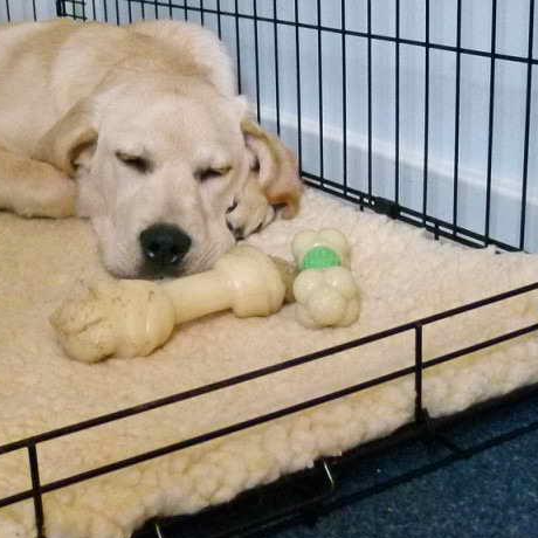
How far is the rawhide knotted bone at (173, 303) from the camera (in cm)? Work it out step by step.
Opposite edges: (54, 334), (293, 274)
Actual size: about 15.2 cm
Apparent size = sqrt((293 - 54)^2 + (334 - 274)^2) = 246 px
Focal length: about 950 px
Depth = focal length * actual size / apparent size = 950 * 15.2 / 246 = 58.7 cm
